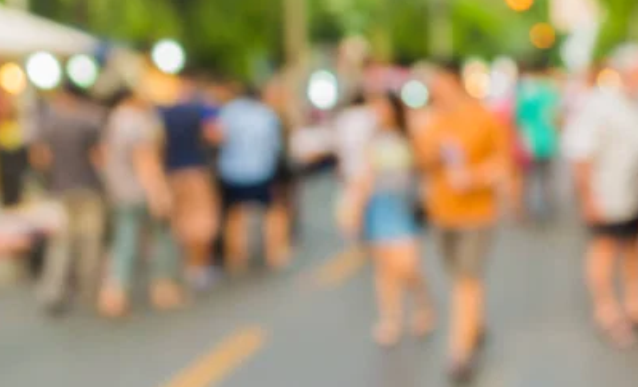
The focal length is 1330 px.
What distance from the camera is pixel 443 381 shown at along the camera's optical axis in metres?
7.52

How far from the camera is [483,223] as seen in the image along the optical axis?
312 inches

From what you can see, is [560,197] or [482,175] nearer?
[482,175]

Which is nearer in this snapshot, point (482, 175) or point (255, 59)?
point (482, 175)

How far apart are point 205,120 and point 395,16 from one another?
57.9 metres

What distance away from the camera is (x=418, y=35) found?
76.5 metres

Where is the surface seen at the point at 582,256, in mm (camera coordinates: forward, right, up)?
(12814, 2561, -614)

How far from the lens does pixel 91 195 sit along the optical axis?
10585 millimetres

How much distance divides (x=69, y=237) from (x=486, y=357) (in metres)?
3.99

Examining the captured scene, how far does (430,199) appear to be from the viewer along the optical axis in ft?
26.2

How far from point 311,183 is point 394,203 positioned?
16385mm

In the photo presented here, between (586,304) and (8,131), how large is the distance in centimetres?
698

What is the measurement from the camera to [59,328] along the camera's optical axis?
983 centimetres

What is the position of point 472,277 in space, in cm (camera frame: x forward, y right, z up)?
(788, 91, -50)

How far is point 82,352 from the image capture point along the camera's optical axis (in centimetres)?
878

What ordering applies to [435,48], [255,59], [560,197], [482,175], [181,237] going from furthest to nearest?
[435,48] > [255,59] > [560,197] > [181,237] > [482,175]

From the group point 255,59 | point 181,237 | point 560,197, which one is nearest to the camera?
point 181,237

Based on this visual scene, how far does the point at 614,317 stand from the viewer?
352 inches

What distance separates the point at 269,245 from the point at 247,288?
171 centimetres

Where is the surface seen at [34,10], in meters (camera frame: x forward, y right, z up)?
(29.23, -6.22, 4.01)

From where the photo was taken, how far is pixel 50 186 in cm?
1055

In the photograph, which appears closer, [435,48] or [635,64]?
[635,64]

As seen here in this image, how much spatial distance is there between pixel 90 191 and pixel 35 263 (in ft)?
8.08
